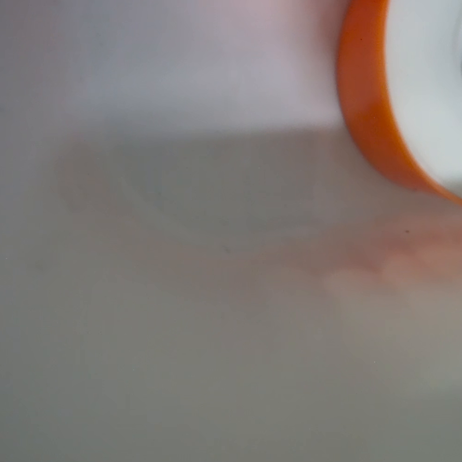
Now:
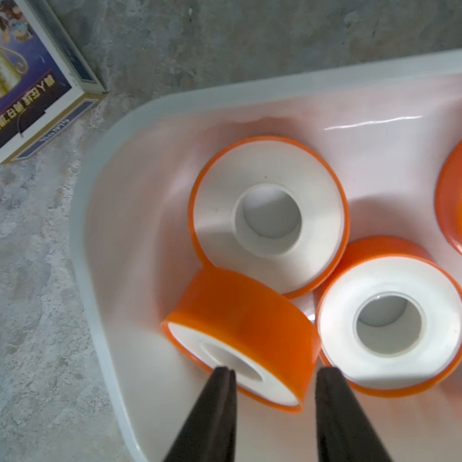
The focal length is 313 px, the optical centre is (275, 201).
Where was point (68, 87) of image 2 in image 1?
out of view
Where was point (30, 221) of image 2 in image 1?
out of view
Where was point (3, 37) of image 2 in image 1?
out of view
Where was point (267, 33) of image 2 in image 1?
out of view
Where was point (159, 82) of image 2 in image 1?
out of view
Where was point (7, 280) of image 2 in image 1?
out of view
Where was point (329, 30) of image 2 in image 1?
out of view
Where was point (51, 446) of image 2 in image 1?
out of view
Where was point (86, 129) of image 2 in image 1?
out of view
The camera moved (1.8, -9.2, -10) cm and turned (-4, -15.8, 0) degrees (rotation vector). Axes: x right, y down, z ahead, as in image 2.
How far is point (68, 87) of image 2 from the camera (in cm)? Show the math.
Same point in image 1: out of view, so can't triangulate
Estimated depth: about 14.5 cm
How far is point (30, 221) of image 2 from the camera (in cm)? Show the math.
Same point in image 1: out of view, so can't triangulate
Estimated depth: about 18.4 cm
